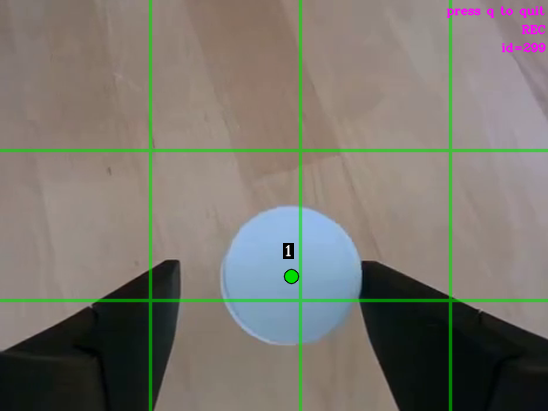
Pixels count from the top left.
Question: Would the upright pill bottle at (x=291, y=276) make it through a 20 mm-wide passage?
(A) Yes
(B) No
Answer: B

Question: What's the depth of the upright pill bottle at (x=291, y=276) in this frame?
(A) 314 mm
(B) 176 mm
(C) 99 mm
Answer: C

